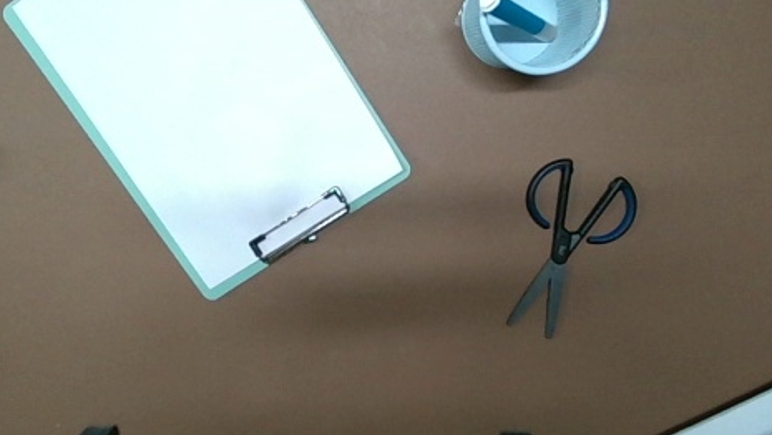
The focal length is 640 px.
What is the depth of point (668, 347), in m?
0.592
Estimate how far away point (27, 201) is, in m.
0.577
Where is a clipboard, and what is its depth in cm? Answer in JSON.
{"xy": [175, 35], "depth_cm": 54.6}
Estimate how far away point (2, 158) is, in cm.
57.0
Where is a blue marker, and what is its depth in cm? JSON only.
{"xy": [495, 4], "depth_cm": 44.2}
